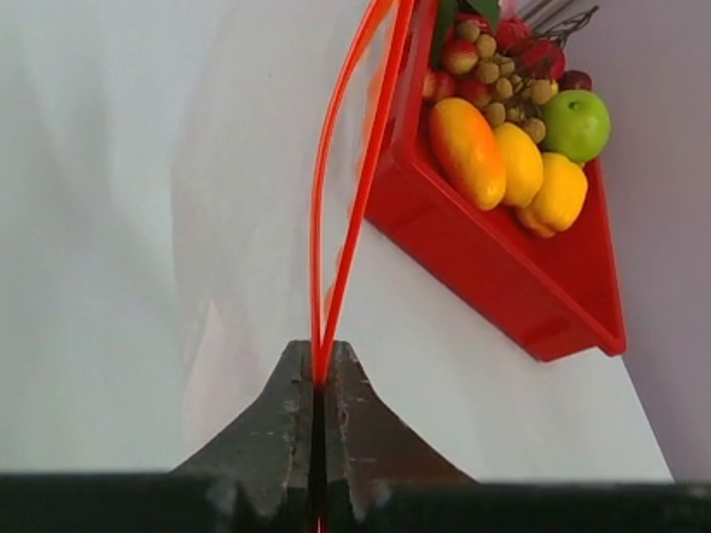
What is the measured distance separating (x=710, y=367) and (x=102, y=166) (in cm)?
67.5

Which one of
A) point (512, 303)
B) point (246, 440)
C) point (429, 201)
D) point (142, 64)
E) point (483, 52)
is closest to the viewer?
point (246, 440)

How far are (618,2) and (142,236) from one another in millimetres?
723

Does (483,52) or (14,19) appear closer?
(14,19)

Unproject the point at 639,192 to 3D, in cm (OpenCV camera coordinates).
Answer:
(33.7, -9.0, 82.4)

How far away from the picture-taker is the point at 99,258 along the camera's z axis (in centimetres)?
35.3

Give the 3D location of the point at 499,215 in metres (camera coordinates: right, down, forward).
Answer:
(0.147, -0.055, 0.711)

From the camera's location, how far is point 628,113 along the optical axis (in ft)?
2.754

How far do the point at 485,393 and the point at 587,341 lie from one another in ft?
0.367

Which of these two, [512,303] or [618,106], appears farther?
[618,106]

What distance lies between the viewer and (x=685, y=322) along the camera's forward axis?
0.779 meters

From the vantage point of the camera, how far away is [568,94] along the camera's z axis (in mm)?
737

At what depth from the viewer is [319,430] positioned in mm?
104

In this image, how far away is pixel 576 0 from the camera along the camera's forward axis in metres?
0.893

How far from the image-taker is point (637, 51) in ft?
2.738

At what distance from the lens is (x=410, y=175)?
1.619ft

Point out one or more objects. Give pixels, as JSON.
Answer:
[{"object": "zipper", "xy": [357, 118]}]

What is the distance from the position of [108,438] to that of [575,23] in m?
0.803
